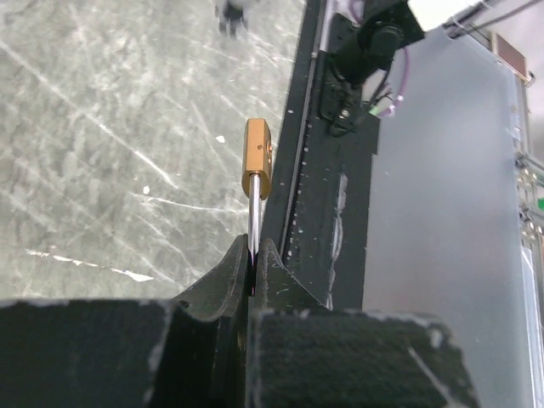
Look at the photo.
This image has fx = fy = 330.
1. Which object lies further away from the lens, the small brass padlock @ column 257, row 157 or the point at column 384, row 375? Return JSON.
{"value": "small brass padlock @ column 257, row 157"}
2. How much distance separates the camera from the point at column 72, row 100? Answer in centimeters. Return JSON.
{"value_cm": 32.7}
3. What's the range from the camera to the point at column 322, row 237? Answer in centimeters. Return JSON.
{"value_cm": 42.4}
4. What is the distance between the point at column 72, row 100 and the point at column 384, row 375, measured point to point? Answer in centimeters. Return JSON.
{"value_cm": 38.1}
5. Distance of the point at column 190, row 260 from the lens? Answer in centimeters. Return JSON.
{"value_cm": 34.5}
6. How far does the point at column 317, row 121 lie from the point of view of this shot? Answer in centimeters. Return JSON.
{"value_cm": 46.6}
7. Give me the depth of the point at column 32, row 127. Answer in centimeters. Return JSON.
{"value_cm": 30.6}
